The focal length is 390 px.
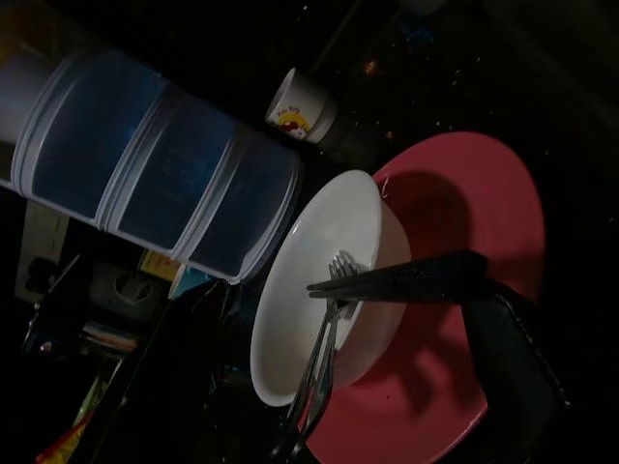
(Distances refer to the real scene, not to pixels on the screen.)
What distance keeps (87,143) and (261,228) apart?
0.248m

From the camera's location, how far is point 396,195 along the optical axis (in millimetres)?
287

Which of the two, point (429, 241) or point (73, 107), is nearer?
point (429, 241)

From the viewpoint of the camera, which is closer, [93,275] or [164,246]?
[164,246]

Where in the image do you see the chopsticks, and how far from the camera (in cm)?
[397,276], 11.4 cm

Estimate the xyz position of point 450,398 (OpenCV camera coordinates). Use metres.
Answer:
(0.063, 0.078, 0.172)

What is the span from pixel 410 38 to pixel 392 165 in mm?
223

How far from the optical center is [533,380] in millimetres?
69

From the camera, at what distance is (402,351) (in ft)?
0.712

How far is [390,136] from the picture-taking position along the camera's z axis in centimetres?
37.2

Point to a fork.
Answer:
[324,339]

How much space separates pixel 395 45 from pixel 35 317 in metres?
0.684

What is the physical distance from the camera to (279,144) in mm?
606

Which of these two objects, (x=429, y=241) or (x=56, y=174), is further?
(x=56, y=174)

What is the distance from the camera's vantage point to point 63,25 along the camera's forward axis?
484 mm

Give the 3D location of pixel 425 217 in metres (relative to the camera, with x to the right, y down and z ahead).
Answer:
(0.075, -0.004, 0.253)

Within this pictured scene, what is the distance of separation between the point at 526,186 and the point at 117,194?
0.456 meters

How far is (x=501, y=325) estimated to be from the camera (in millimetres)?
80

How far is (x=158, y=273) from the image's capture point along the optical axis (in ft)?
2.466
